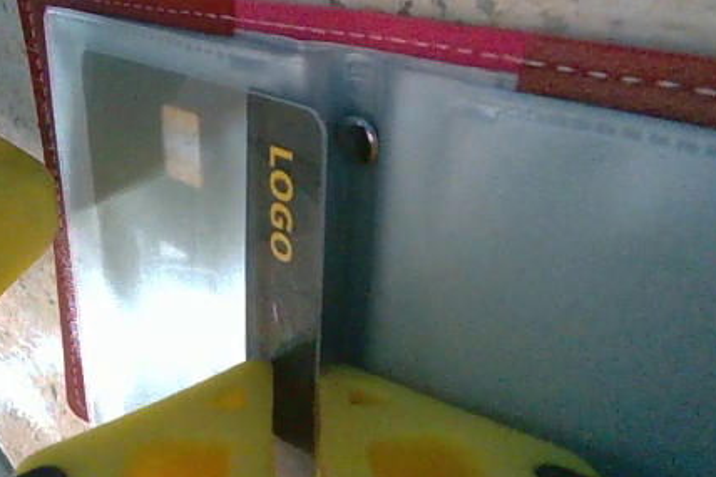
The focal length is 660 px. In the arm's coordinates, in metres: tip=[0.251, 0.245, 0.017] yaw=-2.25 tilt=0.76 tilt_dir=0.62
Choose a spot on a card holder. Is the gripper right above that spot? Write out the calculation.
Card holder: at (686, 94)
Going straight down, the gripper lands at: (341, 366)
Gap right in the image ≈ 0.041 m
Gap up in the image ≈ 0.048 m
Image right, in the arm's axes = (cos(yaw), sin(yaw)) = (cos(-2.25), sin(-2.25)) = (-0.628, -0.778)
Image up, in the arm's axes = (-sin(yaw), cos(yaw)) = (0.778, -0.628)
Move = gap right × image right + gap up × image up = 0.041 × (-0.628, -0.778) + 0.048 × (0.778, -0.628) = (0.012, -0.062) m
Goal = tip + move = (0.251, 0.245) + (0.012, -0.062) = (0.263, 0.183) m
Distance to move = √(0.012² + (-0.062)²) = 0.063 m
Lined up (within 0.02 m)? 0.063 ≥ 0.02, so no
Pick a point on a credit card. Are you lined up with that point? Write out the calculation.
Credit card: at (293, 198)
Going straight down, the gripper lands at: (341, 366)
Gap right in the image ≈ 0.002 m
Gap up in the image ≈ 0.031 m
Image right, in the arm's axes = (cos(yaw), sin(yaw)) = (cos(-2.25), sin(-2.25)) = (-0.628, -0.778)
Image up, in the arm's axes = (-sin(yaw), cos(yaw)) = (0.778, -0.628)
Move = gap right × image right + gap up × image up = 0.002 × (-0.628, -0.778) + 0.031 × (0.778, -0.628) = (0.023, -0.021) m
Goal = tip + move = (0.251, 0.245) + (0.023, -0.021) = (0.274, 0.224) m
Distance to move = √(0.023² + (-0.021)²) = 0.031 m
Lined up (within 0.02 m)? 0.031 ≥ 0.02, so no
